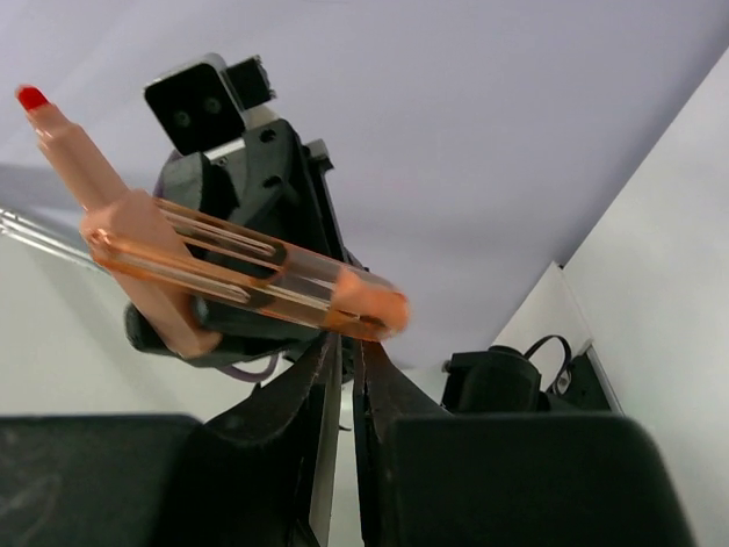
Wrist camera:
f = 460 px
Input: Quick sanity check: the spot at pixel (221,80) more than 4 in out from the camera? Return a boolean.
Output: true
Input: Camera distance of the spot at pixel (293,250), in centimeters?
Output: 12.9 cm
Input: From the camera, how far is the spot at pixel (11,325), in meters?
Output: 0.779 m
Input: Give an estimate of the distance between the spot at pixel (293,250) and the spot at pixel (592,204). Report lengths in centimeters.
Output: 57.8 cm
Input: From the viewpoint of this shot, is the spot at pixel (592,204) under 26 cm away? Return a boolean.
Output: false
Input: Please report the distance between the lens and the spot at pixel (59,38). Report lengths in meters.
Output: 0.582 m
